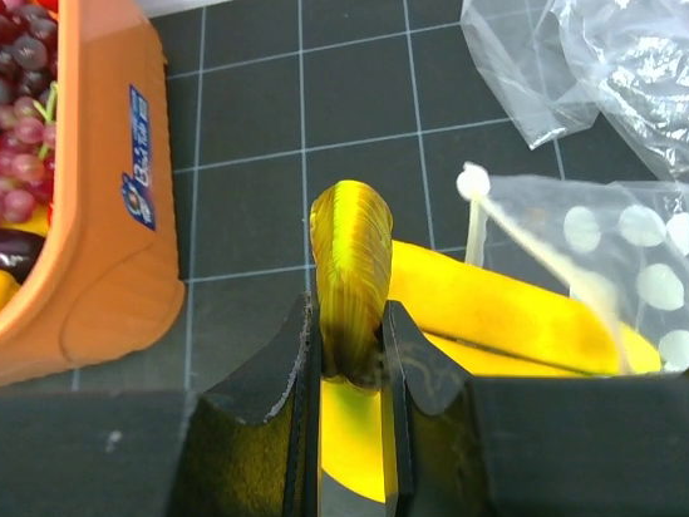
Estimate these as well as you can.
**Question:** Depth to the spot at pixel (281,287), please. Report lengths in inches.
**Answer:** 16.1 inches

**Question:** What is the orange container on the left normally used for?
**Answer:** It is normally used for holding and storing things.

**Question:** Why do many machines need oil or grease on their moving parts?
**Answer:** It cuts down friction, so the parts move smoothly and wear out more slowly.

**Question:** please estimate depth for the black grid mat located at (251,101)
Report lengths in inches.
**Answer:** 18.4 inches

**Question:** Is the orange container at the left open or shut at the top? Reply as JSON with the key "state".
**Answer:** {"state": "open"}

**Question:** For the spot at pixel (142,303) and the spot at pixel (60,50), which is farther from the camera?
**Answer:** The spot at pixel (142,303)

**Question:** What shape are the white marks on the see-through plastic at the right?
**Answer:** Round dots

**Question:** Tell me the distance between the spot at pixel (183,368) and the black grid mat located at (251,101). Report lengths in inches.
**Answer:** 9.8 inches

